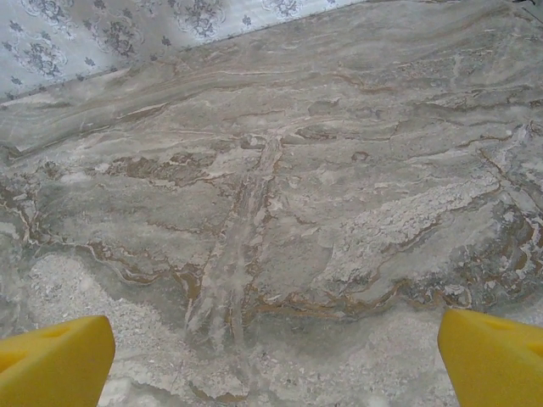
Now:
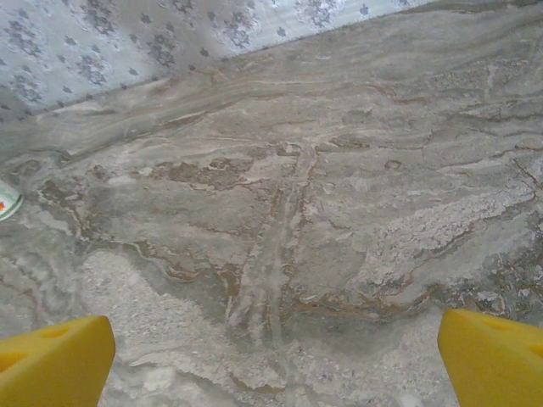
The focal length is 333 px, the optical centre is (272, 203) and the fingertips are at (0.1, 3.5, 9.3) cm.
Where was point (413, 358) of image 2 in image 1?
[380, 357]
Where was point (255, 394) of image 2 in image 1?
[216, 404]
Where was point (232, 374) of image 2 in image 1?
[191, 383]
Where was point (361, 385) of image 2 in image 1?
[326, 388]
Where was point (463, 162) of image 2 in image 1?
[430, 152]
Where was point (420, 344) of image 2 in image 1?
[387, 343]
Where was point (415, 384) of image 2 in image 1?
[382, 385]
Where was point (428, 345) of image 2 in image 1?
[395, 343]
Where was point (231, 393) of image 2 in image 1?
[190, 403]
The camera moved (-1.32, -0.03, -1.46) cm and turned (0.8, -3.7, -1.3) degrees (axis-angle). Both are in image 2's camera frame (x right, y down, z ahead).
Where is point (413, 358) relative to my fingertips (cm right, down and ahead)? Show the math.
In image 1: (380, 357)
Lens distortion: small
Corrected for the turn = (380, 357) rotated by (-0.8, 3.7, 1.3) degrees = (401, 369)
Shift in x = 401 - 413 = -12 px
Pixels from centre = 401 - 272 = 129 px
Depth = (focal length × move right - pixels from centre × move ahead) / shift = (333 × (-1.32) - 129 × (-1.46)) / (-12) = (-439.56 - (-188.34)) / (-12) = -251.22 / (-12) = 20.9 cm
Right of the camera ≈ 9.0 cm
Down from the camera ≈ 9.9 cm
From the fingertips = (right, down, depth) - fingertips = (9.0, 9.9, 20.9) - (0.1, 3.5, 9.3) = (8.9, 6.4, 11.6) cm
Between the fingers? no
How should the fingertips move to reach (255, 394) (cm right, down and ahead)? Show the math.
In image 1: (216, 404)
Lens distortion: small
Corrected for the turn = (216, 404) rotated by (-0.8, 3.7, 1.3) degrees = (233, 407)
Shift in x = 233 - 255 = -22 px
Pixels from centre = 233 - 272 = -39 px
Depth = (focal length × move right - pixels from centre × move ahead) / shift = (333 × (-1.32) - (-39) × (-1.46)) / (-22) = (-439.56 - 56.94) / (-22) = -496.5 / (-22) = 22.6 cm
Right of the camera = (x - centre x) × depth / focal length = (255 - 272) × 22.6 / 333 = -1.2 cm
Down from the camera = (y - centre y) × depth / focal length = (394 - 203) × 22.6 / 333 = 13.0 cm
From the fingertips = (right, down, depth) - fingertips = (-1.2, 13.0, 22.6) - (0.1, 3.5, 9.3) = (-1.3, 9.5, 13.3) cm
Between the fingers? no
